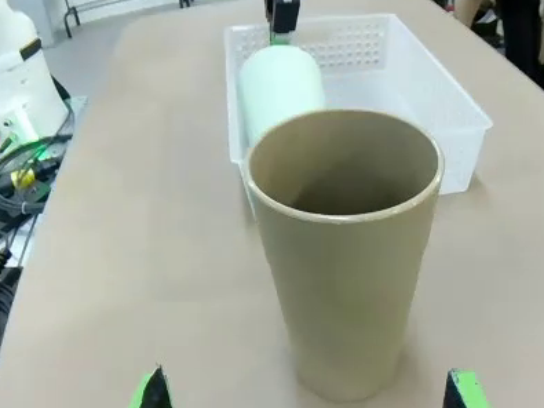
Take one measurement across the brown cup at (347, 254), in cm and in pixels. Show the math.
Real size ≈ 7.4 cm
Edges: (261, 235), (420, 270)
Size in pixels = √((420 - 261)² + (270 - 235)²) = 163 px
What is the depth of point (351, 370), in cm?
26.4
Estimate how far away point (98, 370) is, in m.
0.321
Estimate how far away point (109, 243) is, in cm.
41.7
